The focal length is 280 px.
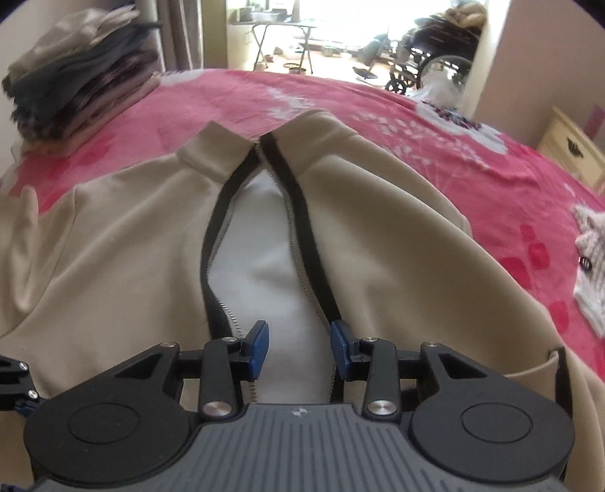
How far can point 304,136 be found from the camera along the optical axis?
252 millimetres

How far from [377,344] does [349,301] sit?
62 mm

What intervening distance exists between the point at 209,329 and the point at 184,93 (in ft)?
1.36

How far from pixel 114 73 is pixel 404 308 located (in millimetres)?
498

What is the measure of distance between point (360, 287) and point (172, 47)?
1494 millimetres

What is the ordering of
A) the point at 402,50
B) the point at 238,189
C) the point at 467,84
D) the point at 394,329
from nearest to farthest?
1. the point at 394,329
2. the point at 238,189
3. the point at 467,84
4. the point at 402,50

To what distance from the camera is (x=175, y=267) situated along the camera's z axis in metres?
0.19

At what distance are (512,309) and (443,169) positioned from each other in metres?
0.24

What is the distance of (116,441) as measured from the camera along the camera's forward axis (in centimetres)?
3.6

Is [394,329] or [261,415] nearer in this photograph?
[261,415]

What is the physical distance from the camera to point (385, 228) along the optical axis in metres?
0.19

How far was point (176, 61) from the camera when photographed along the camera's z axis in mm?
1071

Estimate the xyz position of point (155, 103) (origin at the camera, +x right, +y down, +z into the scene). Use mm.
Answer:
(-241, -249, 371)

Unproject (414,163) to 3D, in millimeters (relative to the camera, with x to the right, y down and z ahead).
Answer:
(134, -106, 300)

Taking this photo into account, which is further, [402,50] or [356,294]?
[402,50]

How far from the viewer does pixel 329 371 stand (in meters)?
0.15

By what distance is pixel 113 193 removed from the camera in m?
0.23

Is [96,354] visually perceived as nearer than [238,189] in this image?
Yes

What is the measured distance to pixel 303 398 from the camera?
0.14 m

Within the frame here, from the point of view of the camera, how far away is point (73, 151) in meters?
0.29

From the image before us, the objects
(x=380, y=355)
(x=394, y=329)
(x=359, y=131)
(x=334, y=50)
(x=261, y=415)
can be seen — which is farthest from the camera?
(x=334, y=50)

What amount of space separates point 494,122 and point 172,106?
1.39m

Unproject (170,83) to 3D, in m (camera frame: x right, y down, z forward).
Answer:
(-0.251, -0.327, 0.424)
